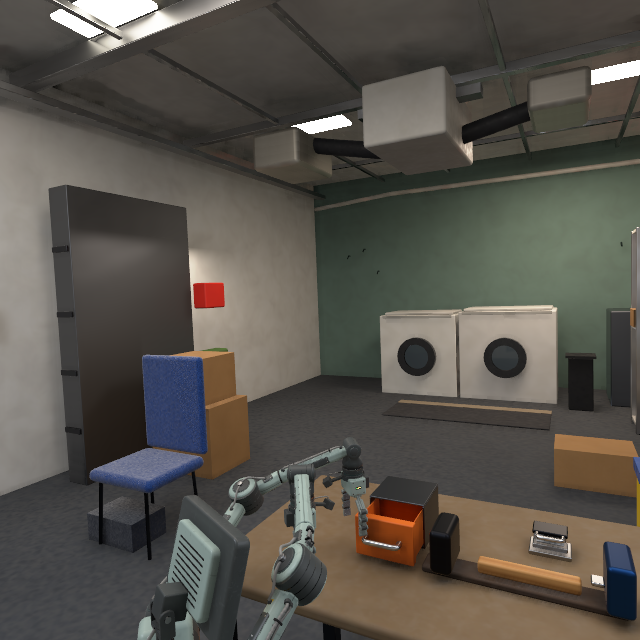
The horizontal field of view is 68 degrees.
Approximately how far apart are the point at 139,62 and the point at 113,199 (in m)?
1.172

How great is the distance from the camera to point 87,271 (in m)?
4.066

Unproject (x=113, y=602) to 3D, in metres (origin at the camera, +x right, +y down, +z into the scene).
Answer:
(-1.084, 1.483, 2.482)

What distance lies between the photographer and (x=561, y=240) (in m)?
6.986

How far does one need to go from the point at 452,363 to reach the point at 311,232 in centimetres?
363.6

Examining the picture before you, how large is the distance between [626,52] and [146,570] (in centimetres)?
544.3

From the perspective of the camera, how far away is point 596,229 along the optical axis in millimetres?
6771

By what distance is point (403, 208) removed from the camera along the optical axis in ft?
26.403

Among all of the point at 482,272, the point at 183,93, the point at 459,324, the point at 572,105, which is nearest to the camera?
the point at 572,105

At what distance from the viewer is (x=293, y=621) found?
2286 mm

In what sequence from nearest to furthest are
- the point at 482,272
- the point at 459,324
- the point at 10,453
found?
the point at 10,453 < the point at 459,324 < the point at 482,272

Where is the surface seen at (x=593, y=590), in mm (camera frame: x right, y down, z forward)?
(695, 687, 1202)

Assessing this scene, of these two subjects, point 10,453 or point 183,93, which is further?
point 183,93

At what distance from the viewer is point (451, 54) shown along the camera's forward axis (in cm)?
401.8

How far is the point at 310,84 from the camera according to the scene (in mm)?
4492

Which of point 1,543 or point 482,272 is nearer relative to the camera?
point 1,543

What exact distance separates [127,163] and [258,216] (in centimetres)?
243.3

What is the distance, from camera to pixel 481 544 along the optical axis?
1474 mm

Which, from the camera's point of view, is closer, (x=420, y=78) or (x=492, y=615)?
(x=492, y=615)

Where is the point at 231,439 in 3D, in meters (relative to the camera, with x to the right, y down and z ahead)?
(-0.808, 1.091, 4.316)

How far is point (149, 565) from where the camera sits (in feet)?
9.228

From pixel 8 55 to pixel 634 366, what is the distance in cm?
658.8

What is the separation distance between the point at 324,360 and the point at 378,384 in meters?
1.433
